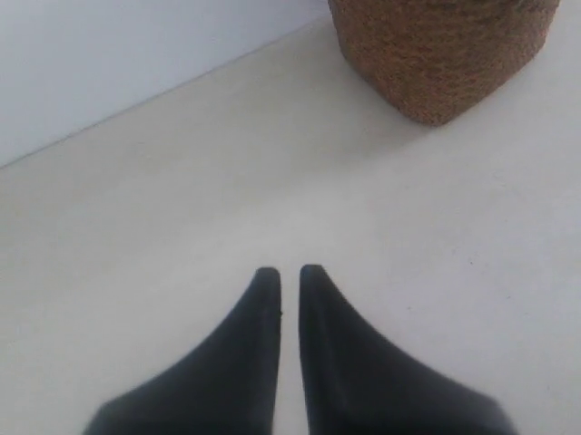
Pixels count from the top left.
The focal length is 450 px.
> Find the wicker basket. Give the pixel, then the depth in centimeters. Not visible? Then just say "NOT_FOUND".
column 436, row 54, 37.4 cm
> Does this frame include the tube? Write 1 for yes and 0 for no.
0
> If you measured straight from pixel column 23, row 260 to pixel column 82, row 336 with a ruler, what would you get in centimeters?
roughly 13.1 cm
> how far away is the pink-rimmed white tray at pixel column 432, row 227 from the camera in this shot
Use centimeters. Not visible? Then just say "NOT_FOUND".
NOT_FOUND
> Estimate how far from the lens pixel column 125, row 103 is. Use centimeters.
roughly 57.1 cm
